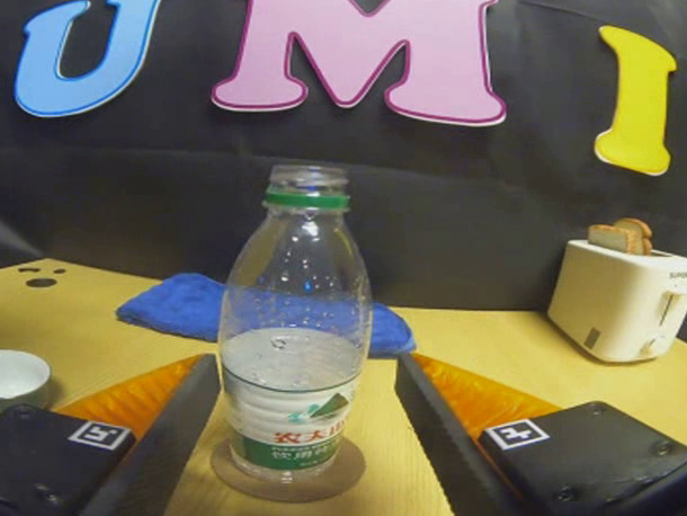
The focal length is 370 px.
[request] Compared to 3.1 centimeters, is the bottle wider? Return a boolean.
[reply] True
[request] Estimate the distance that separates the matt coaster at (319, 488) and the bottle at (293, 344).
[reply] 12.4 centimeters
[request] Which is the more faraway one, the matt coaster at (319, 488) or the bottle?
[reply] The matt coaster
